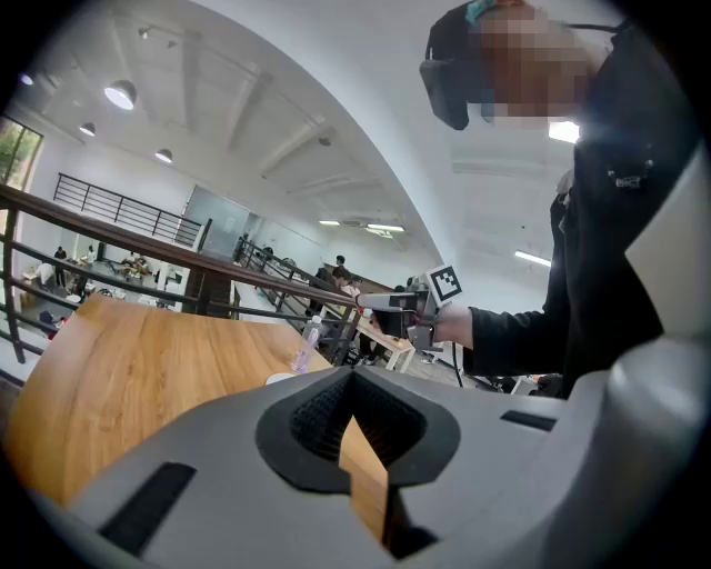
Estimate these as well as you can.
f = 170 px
Range to the point at (259, 198)? (in feet)
Answer: 13.4
How far is the point at (236, 226) from me, looking through this camera? (in feet)
Answer: 14.0
Compute the norm of the vector from the point at (236, 226) to the point at (229, 383). (in feet)
Answer: 17.8
i need the depth for the point at (237, 215)
(in feet)
Answer: 13.7
From where this photo was taken, how far away is the point at (460, 166)? (in feet)
Answer: 4.9
does the point at (229, 383) sit closer to the lens than the point at (288, 167) does
True or false?
Answer: True.
Distance of the point at (469, 257) from the lens? (in feet)
Answer: 9.9
